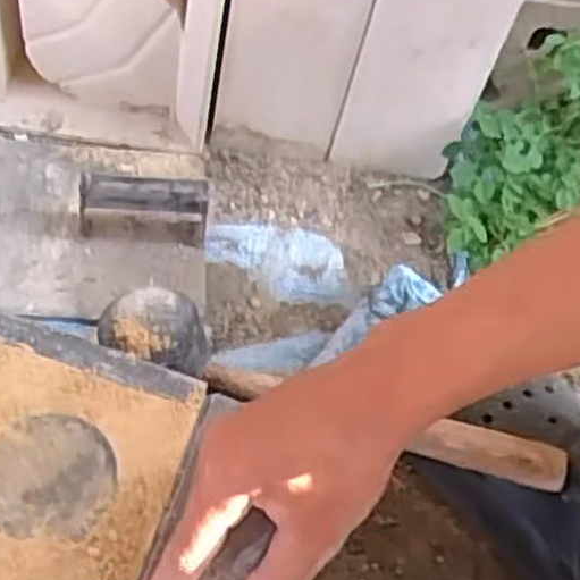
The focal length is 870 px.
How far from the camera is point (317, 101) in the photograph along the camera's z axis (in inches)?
27.07

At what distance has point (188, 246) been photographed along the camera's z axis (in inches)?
26.94

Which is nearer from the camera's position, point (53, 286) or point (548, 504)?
point (548, 504)

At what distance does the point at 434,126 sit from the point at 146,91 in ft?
0.780

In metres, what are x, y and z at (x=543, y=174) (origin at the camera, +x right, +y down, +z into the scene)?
(0.201, -0.093, 0.706)

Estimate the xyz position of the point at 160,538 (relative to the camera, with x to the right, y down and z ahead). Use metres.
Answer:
(-0.065, 0.124, 0.444)

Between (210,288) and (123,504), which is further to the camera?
(210,288)

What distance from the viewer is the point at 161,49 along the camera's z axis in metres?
0.668

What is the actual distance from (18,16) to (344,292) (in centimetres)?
33.3

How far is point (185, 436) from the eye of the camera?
0.474m

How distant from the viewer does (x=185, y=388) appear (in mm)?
493

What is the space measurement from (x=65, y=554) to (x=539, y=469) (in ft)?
0.891

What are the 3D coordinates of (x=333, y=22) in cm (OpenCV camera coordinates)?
(3.1, -19.5, 62.3)

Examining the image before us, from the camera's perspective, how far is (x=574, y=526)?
1.778 ft

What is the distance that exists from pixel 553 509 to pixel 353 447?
0.729 ft

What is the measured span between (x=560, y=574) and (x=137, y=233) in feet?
1.219

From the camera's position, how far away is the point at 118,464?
1.517 feet

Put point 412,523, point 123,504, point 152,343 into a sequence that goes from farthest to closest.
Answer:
point 412,523 → point 152,343 → point 123,504

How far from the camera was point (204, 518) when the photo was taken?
0.380m

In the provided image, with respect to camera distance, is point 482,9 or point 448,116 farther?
point 448,116

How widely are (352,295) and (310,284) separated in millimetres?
34

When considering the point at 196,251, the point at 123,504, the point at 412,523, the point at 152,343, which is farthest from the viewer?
the point at 196,251

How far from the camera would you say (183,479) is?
0.463m
